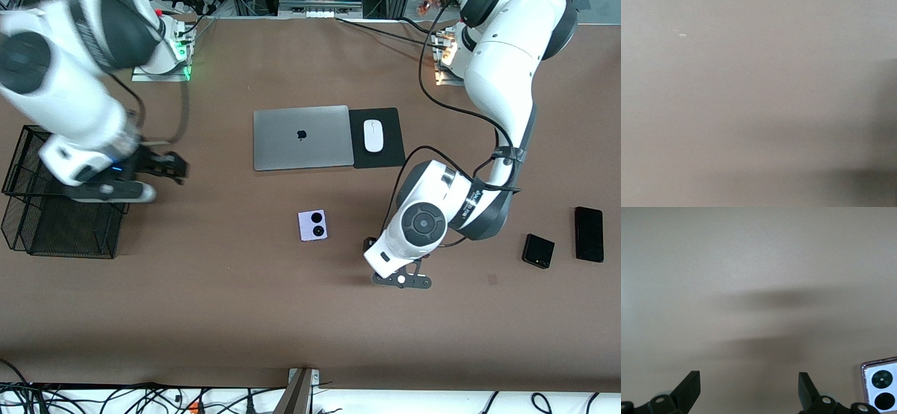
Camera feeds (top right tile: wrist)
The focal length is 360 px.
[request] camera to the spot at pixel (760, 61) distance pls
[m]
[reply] 0.490 m
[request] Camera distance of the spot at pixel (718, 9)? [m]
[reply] 0.476 m
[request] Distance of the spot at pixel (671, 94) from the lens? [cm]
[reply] 48.3 cm
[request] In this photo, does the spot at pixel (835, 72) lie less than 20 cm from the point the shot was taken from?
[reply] no
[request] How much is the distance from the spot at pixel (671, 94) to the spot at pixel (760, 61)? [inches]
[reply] 5.2 in
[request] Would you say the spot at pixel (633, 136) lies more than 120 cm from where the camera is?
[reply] no
